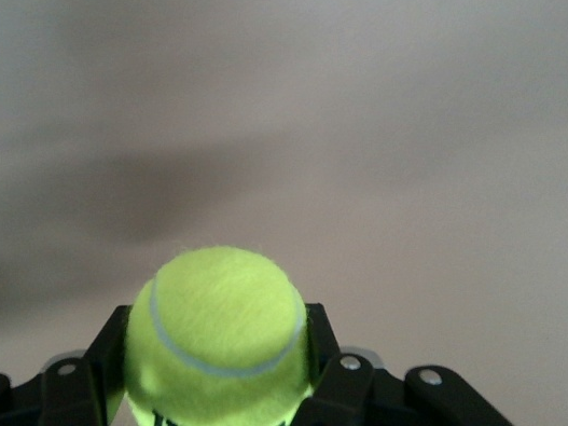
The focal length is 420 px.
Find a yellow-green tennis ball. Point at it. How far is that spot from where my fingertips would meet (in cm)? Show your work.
Where the fingertips would meet: at (219, 320), depth ≈ 16.4 cm
Yellow-green tennis ball: at (217, 337), depth ≈ 12.6 cm
Forward = object depth − fingertip depth = 12.6 − 16.4 = -3.8 cm
Right of the fingertips ≈ 0.2 cm
Down from the fingertips ≈ -0.9 cm
Total distance = √(forward² + right² + down²) = √((-3.8)² + 0.2² + (-0.9)²) = 3.9 cm
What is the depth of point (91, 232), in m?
0.285
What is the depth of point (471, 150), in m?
0.273
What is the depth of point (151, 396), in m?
0.125
